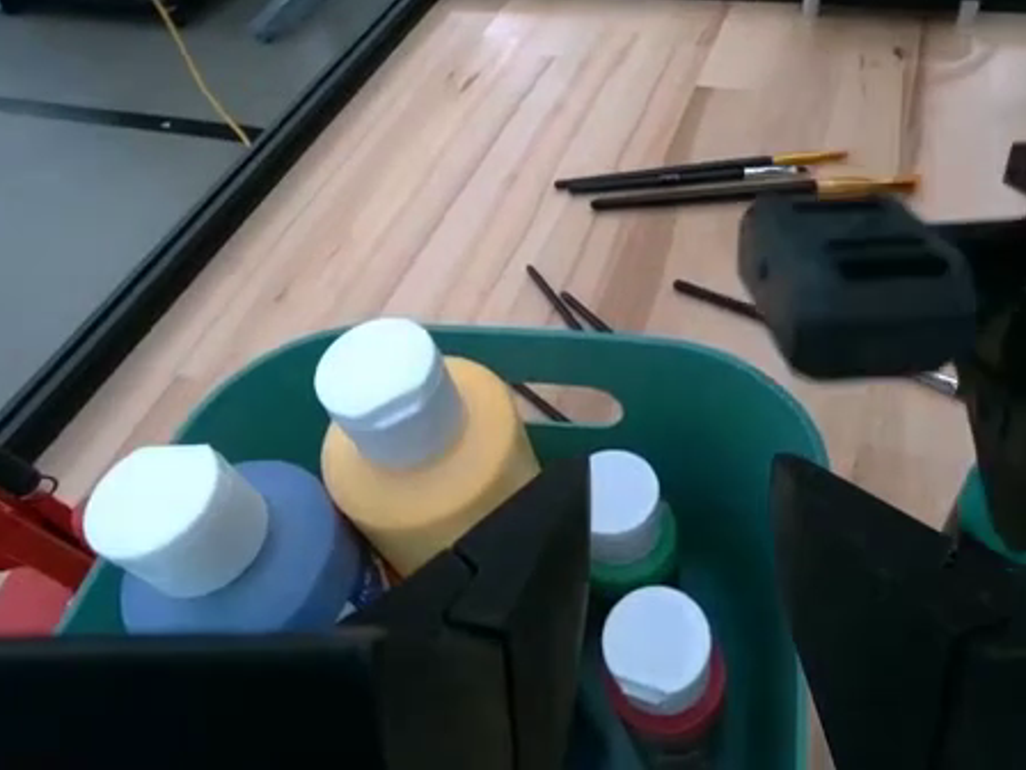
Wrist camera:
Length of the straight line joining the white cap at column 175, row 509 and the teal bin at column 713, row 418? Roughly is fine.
14 centimetres.
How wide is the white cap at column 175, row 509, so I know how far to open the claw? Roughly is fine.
3 centimetres.
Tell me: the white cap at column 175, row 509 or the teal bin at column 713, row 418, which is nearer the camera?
The white cap.
